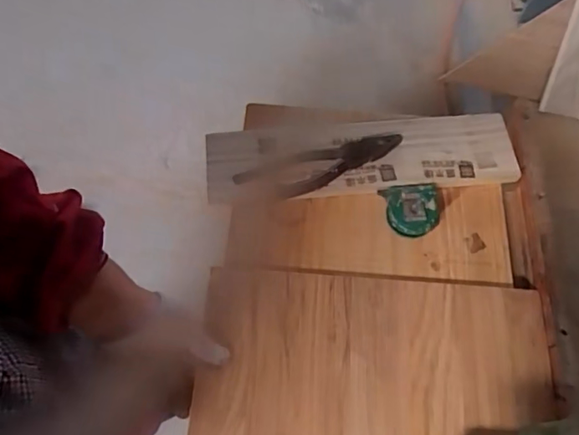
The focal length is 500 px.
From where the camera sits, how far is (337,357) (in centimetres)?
50.7

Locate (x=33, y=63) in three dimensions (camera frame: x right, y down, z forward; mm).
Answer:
(-764, -462, 1476)

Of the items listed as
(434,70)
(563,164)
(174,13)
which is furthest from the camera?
(174,13)

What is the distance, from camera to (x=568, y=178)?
1.173m

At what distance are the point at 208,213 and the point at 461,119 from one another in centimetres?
91.6

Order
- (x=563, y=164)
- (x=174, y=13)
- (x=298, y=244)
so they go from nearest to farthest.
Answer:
(x=298, y=244) < (x=563, y=164) < (x=174, y=13)

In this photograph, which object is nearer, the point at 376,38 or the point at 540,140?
the point at 540,140

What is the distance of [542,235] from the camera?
0.548m

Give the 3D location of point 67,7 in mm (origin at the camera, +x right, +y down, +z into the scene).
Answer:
(-691, -652, 1531)

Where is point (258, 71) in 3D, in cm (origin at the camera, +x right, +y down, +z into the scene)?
(-9.9, -47.3, 160.3)

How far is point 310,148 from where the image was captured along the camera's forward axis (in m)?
0.594

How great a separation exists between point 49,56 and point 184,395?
4.457 ft

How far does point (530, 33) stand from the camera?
1.171 m

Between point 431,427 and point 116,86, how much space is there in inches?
54.45

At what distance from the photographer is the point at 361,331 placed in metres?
0.518

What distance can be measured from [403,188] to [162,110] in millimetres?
1150

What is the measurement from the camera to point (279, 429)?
47.9 cm

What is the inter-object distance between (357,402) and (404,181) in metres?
0.248

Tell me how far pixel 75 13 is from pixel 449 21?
1.157 metres

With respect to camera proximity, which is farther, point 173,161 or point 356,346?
point 173,161

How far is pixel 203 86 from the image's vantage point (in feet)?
5.194

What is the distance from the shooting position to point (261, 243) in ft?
1.835
